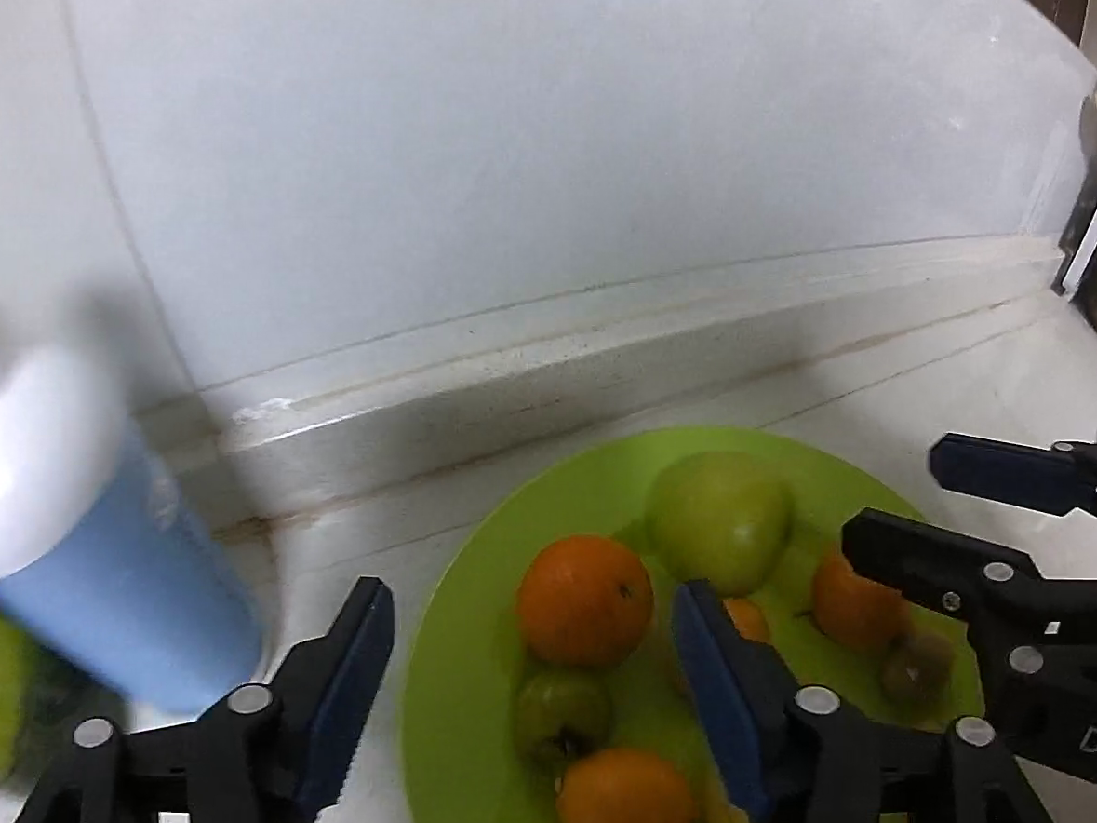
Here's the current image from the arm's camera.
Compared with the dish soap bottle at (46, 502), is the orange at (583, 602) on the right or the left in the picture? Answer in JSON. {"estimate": "right"}
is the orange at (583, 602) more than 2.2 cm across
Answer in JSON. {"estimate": true}
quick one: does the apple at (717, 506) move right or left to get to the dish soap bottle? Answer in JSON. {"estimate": "left"}
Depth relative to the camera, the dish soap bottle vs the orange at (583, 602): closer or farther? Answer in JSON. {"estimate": "closer"}
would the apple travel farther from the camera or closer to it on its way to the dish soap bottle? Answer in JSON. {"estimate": "closer"}
